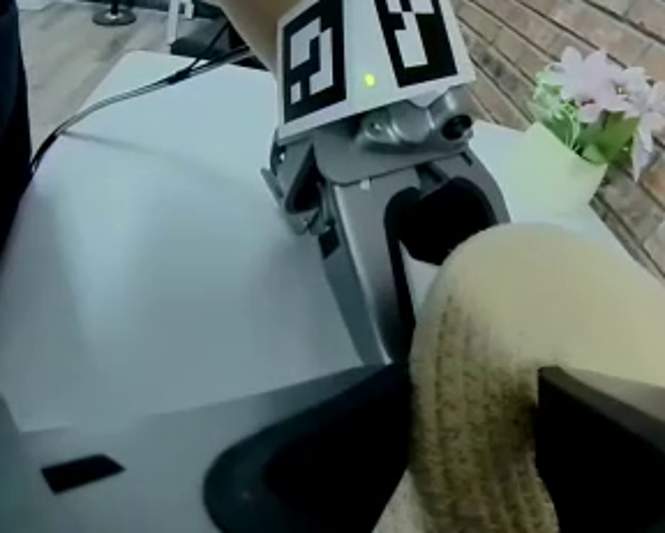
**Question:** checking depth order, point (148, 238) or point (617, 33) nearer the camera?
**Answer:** Point (148, 238)

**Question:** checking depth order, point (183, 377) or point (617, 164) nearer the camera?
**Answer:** Point (183, 377)

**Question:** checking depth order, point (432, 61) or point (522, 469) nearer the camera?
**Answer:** Point (522, 469)

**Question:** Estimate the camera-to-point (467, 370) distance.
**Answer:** 4.2 inches

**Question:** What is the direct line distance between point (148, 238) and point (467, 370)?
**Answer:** 9.9 inches

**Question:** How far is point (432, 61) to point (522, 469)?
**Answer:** 6.9 inches

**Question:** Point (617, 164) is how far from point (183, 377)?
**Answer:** 21.2 inches

